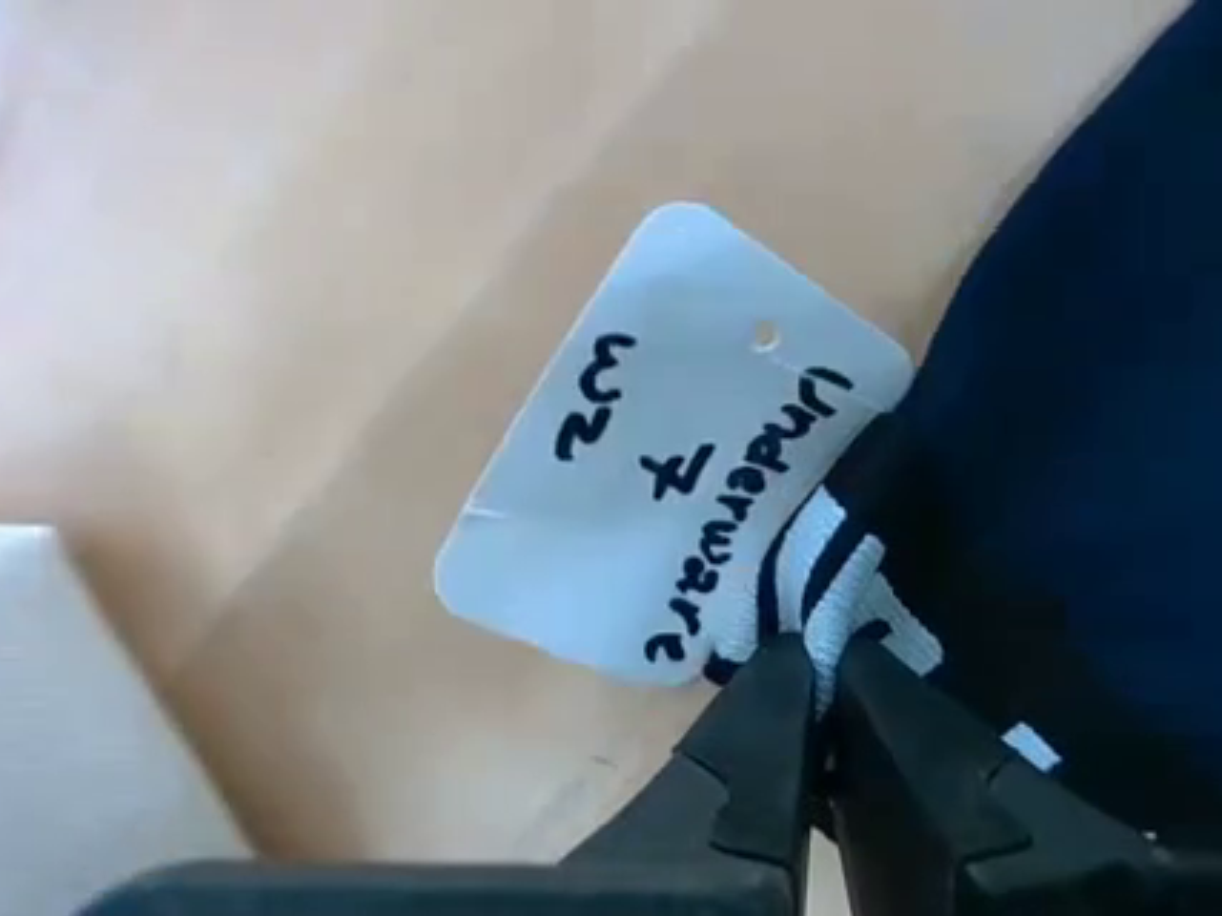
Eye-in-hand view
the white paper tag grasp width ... 3.4 cm
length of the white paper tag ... 5.4 cm
